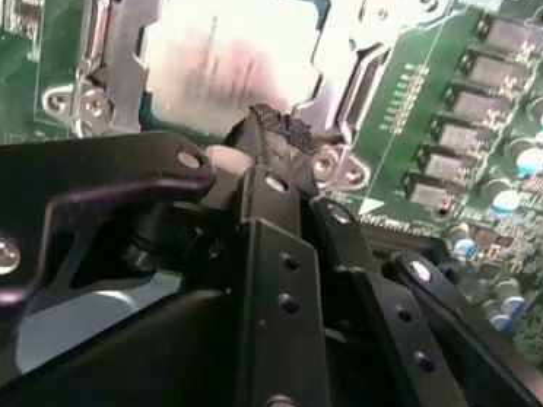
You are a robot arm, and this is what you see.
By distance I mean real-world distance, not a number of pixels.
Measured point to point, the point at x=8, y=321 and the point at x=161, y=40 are 10.3 cm apart.
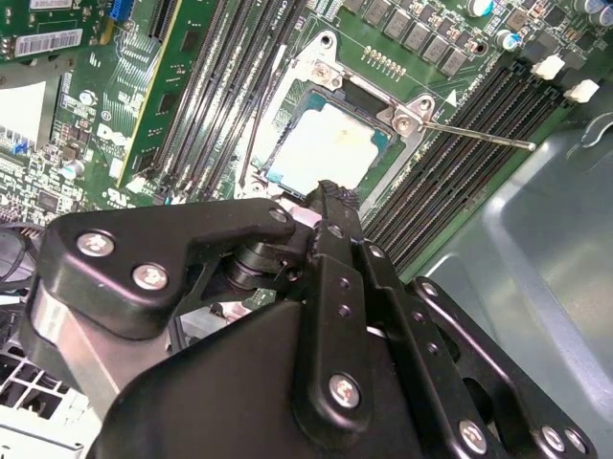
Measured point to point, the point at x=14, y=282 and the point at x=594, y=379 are 30.8 cm apart.
